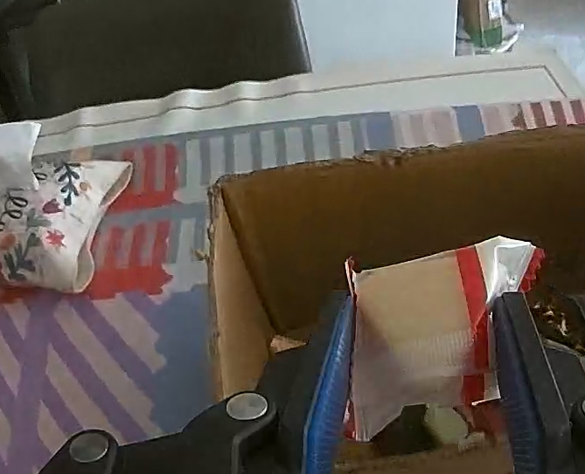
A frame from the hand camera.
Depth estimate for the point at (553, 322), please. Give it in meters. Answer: 0.308 meters
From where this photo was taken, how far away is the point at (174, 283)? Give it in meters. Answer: 0.424 meters
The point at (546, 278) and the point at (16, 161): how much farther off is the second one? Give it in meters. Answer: 0.064 meters
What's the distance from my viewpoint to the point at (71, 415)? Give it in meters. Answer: 0.357 meters
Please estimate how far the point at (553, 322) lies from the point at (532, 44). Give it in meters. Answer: 1.954 meters
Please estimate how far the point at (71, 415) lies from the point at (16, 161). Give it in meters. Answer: 0.204 meters
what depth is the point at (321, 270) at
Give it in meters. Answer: 0.315 meters
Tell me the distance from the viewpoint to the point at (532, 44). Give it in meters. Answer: 1.897 meters
